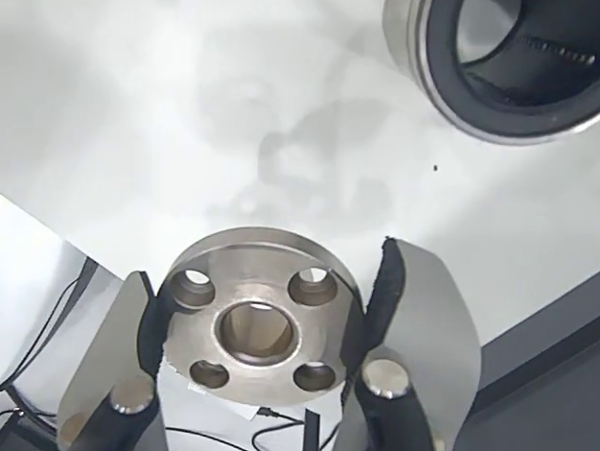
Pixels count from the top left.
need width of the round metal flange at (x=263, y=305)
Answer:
47mm
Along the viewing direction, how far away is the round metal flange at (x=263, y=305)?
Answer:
120mm
